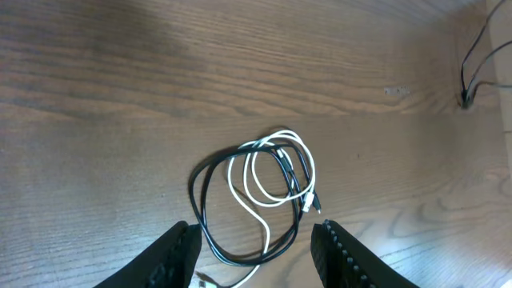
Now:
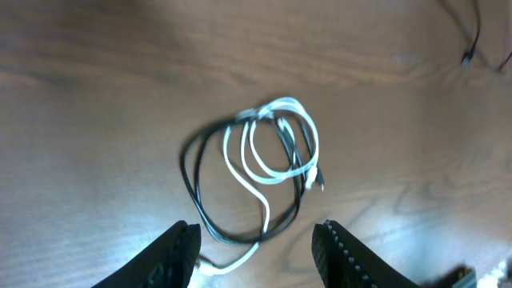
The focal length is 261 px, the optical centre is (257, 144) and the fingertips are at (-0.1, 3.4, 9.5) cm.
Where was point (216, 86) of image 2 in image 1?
[221, 119]
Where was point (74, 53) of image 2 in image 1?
[100, 92]
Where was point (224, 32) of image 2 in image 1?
[229, 71]
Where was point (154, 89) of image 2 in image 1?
[168, 123]
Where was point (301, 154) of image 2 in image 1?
[299, 180]
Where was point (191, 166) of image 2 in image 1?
[199, 192]
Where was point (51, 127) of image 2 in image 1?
[77, 157]
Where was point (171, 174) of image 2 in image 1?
[180, 199]
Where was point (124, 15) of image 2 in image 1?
[143, 59]
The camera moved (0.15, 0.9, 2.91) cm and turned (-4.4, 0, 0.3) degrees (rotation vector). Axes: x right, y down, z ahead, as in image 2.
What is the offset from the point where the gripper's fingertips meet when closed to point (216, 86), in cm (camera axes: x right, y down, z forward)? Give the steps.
Same point in image 1: (221, 119)
Lens distortion: small
Corrected for the turn = (221, 119) rotated by (4.4, 0, -0.3) degrees = (220, 99)
Disparity in y = 99 - 86 = 13 px
Pixels from centre = 99 - 144 = -45 px
Depth = (focal length * move down - pixels from centre * move ahead) / disparity = (261 * 0.9 - (-45) * 2.91) / 13 = (234.9 - (-130.95)) / 13 = 365.85 / 13 = 28.1 cm
Right of the camera = (x - centre x) * depth / focal length = (216 - 257) * 28.1 / 261 = -4.4 cm
Down from the camera = (y - centre y) * depth / focal length = (86 - 144) * 28.1 / 261 = -6.2 cm
Offset = (right, down, depth) - fingertips = (-4.4, -6.2, 28.1) - (-0.1, 3.4, 9.5) = (-4.3, -9.6, 18.6) cm
Between the fingers? no
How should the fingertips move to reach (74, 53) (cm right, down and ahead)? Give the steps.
Same point in image 1: (100, 92)
Lens distortion: small
Corrected for the turn = (100, 92) rotated by (4.4, 0, -0.3) degrees = (97, 72)
Disparity in x = 97 - 74 = 23 px
Pixels from centre = 97 - 257 = -160 px
Depth = (focal length * move right - pixels from centre * move ahead) / disparity = (261 * 0.15 - (-160) * 2.91) / 23 = (39.15 - (-465.6)) / 23 = 504.75 / 23 = 21.9 cm
Right of the camera: about -15.7 cm
Down from the camera: about -7.8 cm
Offset = (right, down, depth) - fingertips = (-15.7, -7.8, 21.9) - (-0.1, 3.4, 9.5) = (-15.6, -11.2, 12.4) cm
Between the fingers? no
